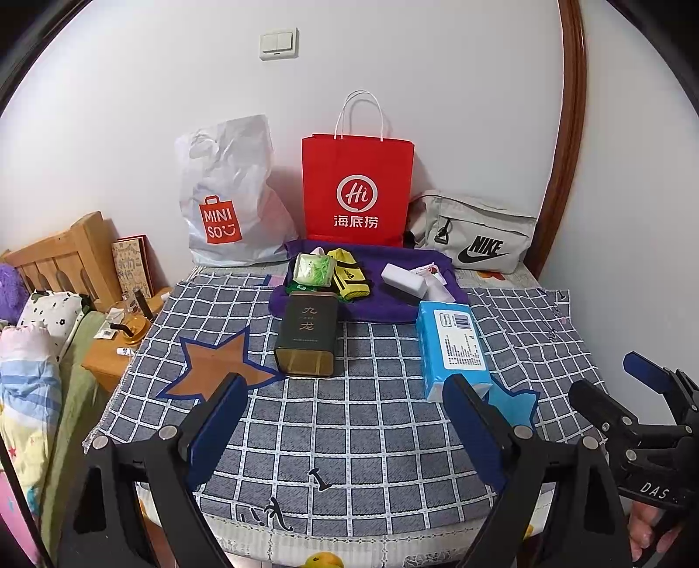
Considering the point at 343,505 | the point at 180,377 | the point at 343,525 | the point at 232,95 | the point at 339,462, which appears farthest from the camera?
the point at 232,95

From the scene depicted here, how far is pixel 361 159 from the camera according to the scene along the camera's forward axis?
1.590ft

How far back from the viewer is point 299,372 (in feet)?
1.222

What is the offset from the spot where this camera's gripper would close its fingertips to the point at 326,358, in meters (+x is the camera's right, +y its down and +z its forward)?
(-0.024, 0.038, 0.218)

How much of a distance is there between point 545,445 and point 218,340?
1.466 ft

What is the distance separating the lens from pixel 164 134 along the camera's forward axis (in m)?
0.494

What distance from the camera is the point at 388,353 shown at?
417mm

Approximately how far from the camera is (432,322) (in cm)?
39.0

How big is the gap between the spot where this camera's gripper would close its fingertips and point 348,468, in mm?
215

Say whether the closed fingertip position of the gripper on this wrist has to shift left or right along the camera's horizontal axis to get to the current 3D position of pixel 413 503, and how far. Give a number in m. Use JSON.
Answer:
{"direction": "right", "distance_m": 0.078}

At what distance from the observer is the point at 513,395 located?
343 millimetres

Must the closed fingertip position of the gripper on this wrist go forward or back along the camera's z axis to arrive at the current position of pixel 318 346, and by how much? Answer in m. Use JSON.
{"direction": "forward", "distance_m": 0.211}

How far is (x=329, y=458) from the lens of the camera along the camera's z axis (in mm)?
283

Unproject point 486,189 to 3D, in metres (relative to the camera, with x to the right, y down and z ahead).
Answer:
(0.398, -0.320, 0.629)

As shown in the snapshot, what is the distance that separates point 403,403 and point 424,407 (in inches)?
1.28

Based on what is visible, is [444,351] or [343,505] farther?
[444,351]

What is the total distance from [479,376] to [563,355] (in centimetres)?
27.8

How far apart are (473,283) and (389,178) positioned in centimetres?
30.6

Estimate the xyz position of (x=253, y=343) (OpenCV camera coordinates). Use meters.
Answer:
(-0.148, 0.064, 0.415)

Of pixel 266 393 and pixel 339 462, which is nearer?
pixel 339 462

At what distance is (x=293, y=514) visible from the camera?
0.223 meters

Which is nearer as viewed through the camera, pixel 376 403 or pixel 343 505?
pixel 343 505

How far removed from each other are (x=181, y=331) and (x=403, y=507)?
1.431 ft

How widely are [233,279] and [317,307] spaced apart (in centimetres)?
24.9

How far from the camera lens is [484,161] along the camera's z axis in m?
0.578

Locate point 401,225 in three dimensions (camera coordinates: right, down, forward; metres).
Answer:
(0.128, -0.177, 0.579)

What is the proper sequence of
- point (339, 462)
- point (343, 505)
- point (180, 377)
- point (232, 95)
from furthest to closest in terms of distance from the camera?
point (232, 95) → point (180, 377) → point (339, 462) → point (343, 505)
